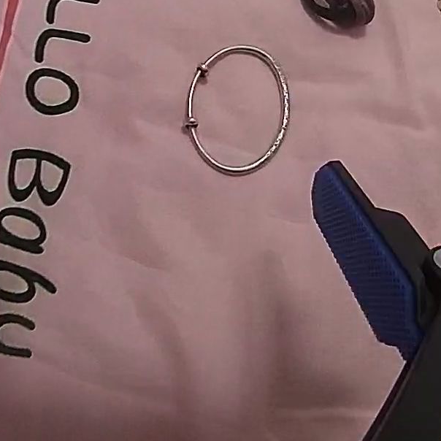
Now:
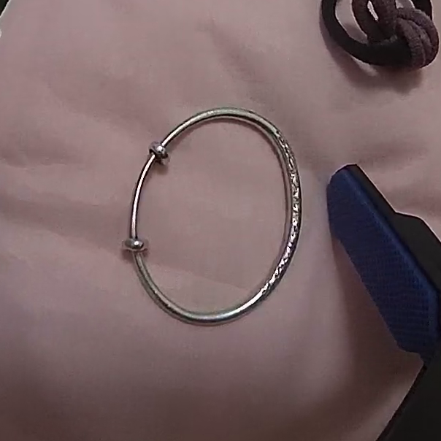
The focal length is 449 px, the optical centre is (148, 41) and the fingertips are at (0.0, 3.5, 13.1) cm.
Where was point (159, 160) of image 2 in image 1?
[203, 74]
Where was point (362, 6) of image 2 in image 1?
out of view
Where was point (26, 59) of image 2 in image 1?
[118, 15]
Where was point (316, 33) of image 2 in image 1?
[298, 2]
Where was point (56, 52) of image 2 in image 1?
[137, 11]
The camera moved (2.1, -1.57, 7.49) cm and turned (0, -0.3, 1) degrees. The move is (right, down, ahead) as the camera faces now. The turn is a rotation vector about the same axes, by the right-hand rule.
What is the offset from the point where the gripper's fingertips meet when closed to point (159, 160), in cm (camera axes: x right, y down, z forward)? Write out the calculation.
In image 1: (203, 74)
Lens distortion: small
Corrected for the turn = (203, 74) rotated by (0, 0.3, -1) degrees = (206, 73)
Shift in y = 73 - 160 = -87 px
Pixels from centre = 73 - 41 = 32 px
Depth = (focal length × move down - pixels from centre × move ahead) / shift = (449 × (-1.57) - 32 × 7.49) / (-87) = (-704.93 - 239.68) / (-87) = -944.61 / (-87) = 10.9 cm
Right of the camera = (x - centre x) × depth / focal length = (159 - 148) × 10.9 / 449 = 0.3 cm
Down from the camera = (y - centre y) × depth / focal length = (160 - 41) × 10.9 / 449 = 2.9 cm
From the fingertips = (right, down, depth) - fingertips = (0.3, 2.9, 10.9) - (0.0, 3.5, 13.1) = (0.3, -0.6, -2.2) cm
Between the fingers? maybe
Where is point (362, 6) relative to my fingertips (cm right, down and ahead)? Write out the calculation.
In image 1: out of view, so can't triangulate
Depth ≈ 11.3 cm
Right of the camera ≈ 5.9 cm
Down from the camera ≈ -0.9 cm
From the fingertips = (right, down, depth) - fingertips = (5.9, -0.9, 11.3) - (0.0, 3.5, 13.1) = (5.9, -4.4, -1.8) cm
Between the fingers? no
